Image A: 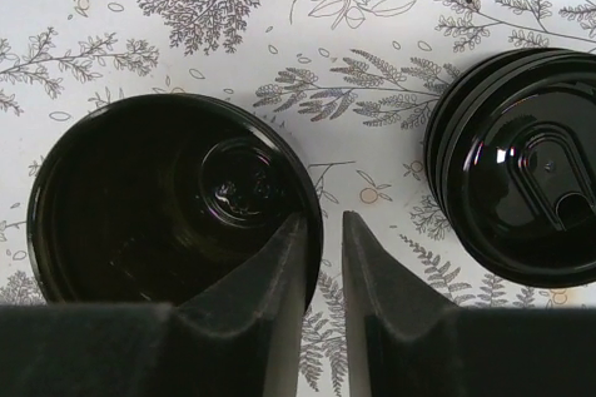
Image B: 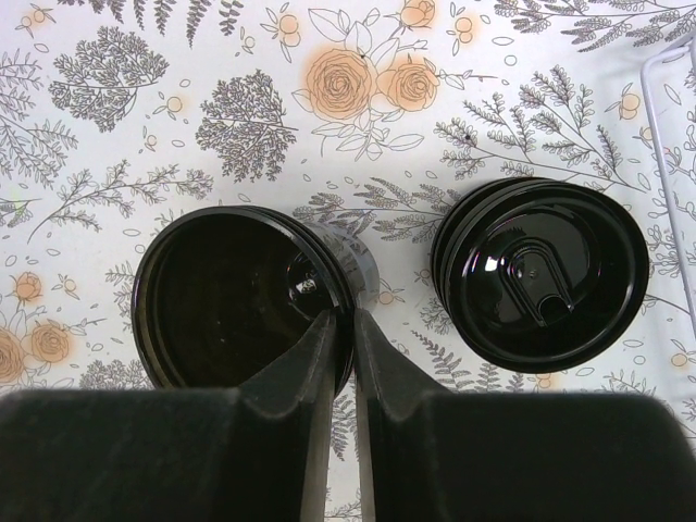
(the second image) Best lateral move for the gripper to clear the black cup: left.
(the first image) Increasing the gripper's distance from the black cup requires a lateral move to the right.
